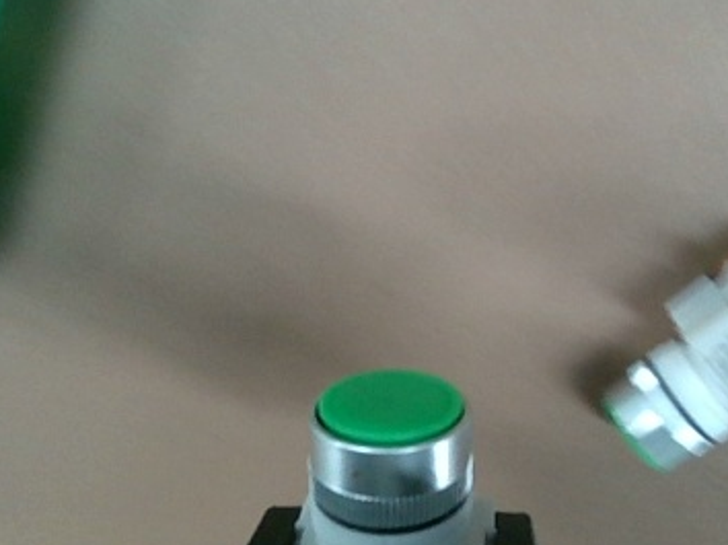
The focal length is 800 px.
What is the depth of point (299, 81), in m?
0.21
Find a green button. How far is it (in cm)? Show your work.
Position in the image: (387, 410)
Edges: (317, 409), (463, 409)
Size in pixels = 463 − 317 = 146 px
Actual size ≈ 2.5 cm
Distance from the camera = focal length × actual size ÷ size in pixels = 800 × 2.5 ÷ 146 = 13.7 cm
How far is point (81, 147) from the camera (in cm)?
22.3
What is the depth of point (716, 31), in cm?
19.9
